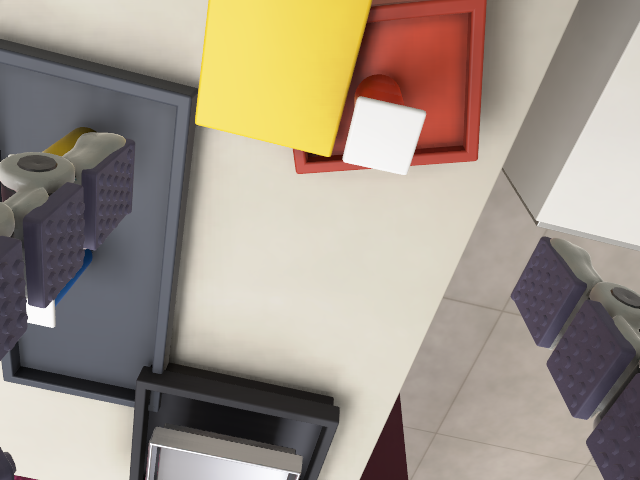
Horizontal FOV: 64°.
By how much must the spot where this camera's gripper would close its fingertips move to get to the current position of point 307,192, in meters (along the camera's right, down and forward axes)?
(-0.014, -0.031, 0.247)

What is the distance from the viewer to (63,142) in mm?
344

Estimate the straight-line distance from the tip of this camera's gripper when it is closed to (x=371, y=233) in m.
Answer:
0.265

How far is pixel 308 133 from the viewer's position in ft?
1.000

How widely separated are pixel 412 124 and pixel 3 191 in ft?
0.595

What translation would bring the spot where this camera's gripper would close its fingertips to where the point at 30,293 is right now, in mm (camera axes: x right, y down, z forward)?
(-64, 16, -43)

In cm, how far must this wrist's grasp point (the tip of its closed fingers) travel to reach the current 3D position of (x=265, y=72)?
16.8

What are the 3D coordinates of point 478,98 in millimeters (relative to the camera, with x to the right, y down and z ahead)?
(92, -82, 298)

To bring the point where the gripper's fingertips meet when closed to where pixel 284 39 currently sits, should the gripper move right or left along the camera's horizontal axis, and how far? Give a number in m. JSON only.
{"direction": "left", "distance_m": 0.024}

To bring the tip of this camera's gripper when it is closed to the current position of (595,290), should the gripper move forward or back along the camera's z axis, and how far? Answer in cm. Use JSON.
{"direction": "back", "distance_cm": 2.3}

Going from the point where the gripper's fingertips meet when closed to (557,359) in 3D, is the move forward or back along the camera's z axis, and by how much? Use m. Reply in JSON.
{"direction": "back", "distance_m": 0.021}

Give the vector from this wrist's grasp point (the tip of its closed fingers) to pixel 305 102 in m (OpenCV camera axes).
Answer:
(-0.013, -0.074, 0.146)

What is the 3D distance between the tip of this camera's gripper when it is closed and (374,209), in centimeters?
25.5

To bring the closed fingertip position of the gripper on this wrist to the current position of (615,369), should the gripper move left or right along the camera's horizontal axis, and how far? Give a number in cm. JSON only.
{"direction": "right", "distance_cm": 5.9}

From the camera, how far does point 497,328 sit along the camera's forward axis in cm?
136.7

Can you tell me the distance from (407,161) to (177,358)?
0.337 m

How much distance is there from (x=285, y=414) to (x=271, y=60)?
323 millimetres

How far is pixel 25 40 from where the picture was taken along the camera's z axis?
350mm

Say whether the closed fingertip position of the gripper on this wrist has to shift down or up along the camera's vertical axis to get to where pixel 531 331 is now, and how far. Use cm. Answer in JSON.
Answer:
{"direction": "down", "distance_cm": 3.1}

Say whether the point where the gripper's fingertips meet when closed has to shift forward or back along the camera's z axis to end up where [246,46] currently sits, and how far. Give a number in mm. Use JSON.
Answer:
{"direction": "forward", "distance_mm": 132}
